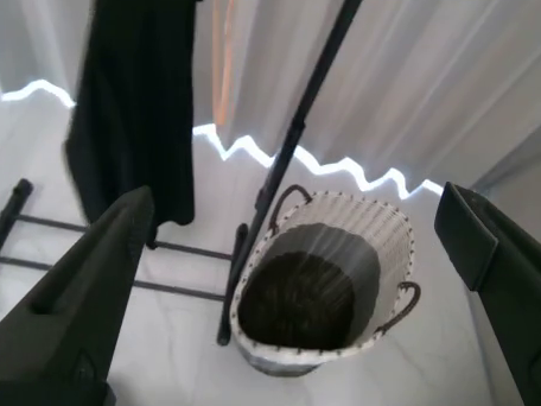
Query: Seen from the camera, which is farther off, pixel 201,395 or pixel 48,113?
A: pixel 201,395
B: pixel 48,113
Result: B
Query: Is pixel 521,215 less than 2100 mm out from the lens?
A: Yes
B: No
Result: A
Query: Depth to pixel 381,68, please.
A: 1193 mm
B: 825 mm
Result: A
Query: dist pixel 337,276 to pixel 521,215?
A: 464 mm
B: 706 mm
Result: B
